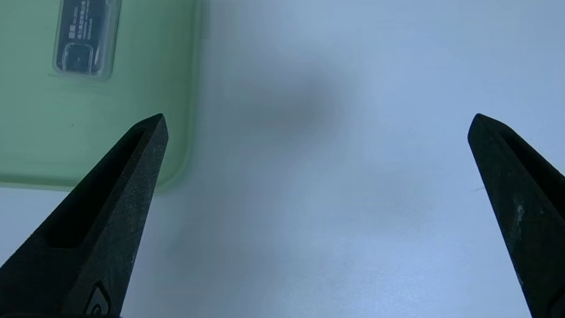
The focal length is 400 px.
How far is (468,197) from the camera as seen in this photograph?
0.863 feet

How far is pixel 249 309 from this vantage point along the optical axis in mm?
271

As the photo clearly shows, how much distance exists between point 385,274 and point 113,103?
0.218m

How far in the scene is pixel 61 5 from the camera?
0.259 metres

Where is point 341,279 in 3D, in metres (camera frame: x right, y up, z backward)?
(0.040, -0.080, -0.267)

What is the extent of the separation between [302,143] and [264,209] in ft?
0.170

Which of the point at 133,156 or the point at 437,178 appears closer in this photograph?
the point at 133,156

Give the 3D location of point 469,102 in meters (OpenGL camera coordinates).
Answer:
(0.124, 0.038, -0.263)

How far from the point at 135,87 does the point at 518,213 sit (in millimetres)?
246

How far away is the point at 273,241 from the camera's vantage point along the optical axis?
27.0 cm

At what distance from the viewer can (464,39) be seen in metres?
0.263

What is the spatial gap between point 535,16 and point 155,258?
30.5cm

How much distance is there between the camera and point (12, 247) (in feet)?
0.913

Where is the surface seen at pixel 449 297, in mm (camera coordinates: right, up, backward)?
(110, -91, -264)

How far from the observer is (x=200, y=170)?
0.891 ft

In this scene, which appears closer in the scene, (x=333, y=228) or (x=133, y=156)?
(x=133, y=156)

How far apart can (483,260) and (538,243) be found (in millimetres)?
202

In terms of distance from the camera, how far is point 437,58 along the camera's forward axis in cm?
26.4

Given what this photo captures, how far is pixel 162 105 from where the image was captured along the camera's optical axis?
271 mm

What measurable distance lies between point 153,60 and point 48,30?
7.9cm
